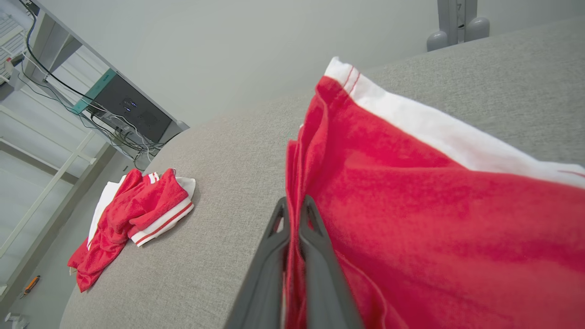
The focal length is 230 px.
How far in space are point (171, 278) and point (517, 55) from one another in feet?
1.336

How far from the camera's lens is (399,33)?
0.464 meters

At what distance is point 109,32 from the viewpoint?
2.162 feet

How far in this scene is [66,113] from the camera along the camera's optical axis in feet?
5.652

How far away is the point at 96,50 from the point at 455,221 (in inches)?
42.21

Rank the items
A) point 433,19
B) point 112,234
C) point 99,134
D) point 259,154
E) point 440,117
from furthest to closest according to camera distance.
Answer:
point 99,134 > point 433,19 > point 112,234 > point 259,154 > point 440,117

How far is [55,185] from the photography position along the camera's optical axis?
167.8 centimetres

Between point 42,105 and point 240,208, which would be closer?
point 240,208

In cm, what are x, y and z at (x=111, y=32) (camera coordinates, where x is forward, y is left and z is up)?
(65.6, 55.1, 45.7)

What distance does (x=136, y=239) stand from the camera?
0.304m

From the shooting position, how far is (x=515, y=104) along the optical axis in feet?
0.533

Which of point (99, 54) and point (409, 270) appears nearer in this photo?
point (409, 270)

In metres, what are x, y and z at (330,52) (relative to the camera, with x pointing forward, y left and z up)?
(0.538, -0.092, 0.313)

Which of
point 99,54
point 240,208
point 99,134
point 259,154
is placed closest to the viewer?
point 240,208

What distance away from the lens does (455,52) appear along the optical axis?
0.779 ft

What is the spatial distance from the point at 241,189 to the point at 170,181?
0.097m

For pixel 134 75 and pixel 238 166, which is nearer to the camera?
pixel 238 166

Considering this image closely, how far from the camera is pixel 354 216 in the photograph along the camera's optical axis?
0.478 ft

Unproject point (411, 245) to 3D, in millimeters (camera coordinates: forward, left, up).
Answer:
(126, -68, -36)

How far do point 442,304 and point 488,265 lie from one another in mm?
31

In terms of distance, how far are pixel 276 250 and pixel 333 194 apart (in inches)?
3.56

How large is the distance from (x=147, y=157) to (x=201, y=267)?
1.422 metres

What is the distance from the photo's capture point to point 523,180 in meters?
0.116
